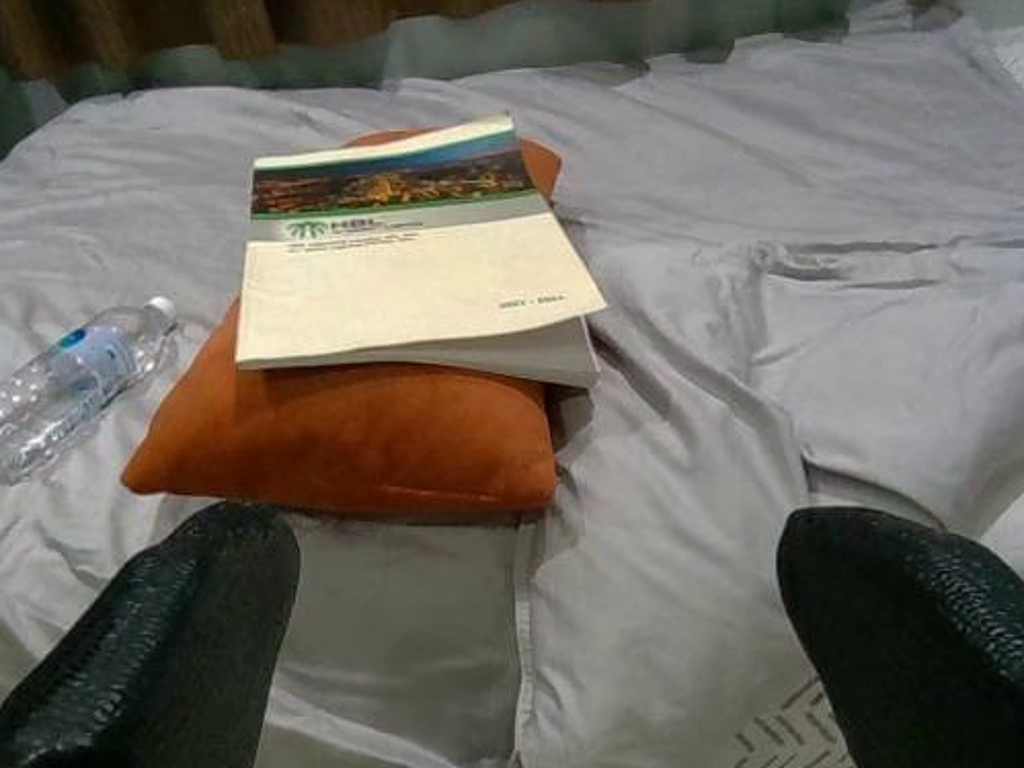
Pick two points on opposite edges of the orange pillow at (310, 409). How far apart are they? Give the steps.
Physical size ≈ 21.9 cm
Edge pixels: (169, 395), (548, 434)
Size in pixels = √((548 − 169)² + (434 − 395)²) = 381 px
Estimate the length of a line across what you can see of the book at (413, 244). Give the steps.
Physical size ≈ 21.5 cm
Edge pixels: (250, 236), (574, 252)
Size in pixels = √((574 − 250)² + (252 − 236)²) = 324 px
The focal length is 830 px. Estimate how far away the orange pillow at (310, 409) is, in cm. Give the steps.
Depth = focal length × physical size ÷ size in pixels = 830 × 21.9 ÷ 381 = 47.7 cm
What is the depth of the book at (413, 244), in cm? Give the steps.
Depth = focal length × physical size ÷ size in pixels = 830 × 21.5 ÷ 324 = 55.1 cm
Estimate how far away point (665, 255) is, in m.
0.590
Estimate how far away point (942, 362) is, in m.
0.484
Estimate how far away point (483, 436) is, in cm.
44.9
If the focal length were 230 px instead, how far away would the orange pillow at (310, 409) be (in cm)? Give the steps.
Depth = focal length × physical size ÷ size in pixels = 230 × 21.9 ÷ 381 = 13.2 cm
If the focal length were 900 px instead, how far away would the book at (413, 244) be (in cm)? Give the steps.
Depth = focal length × physical size ÷ size in pixels = 900 × 21.5 ÷ 324 = 59.7 cm
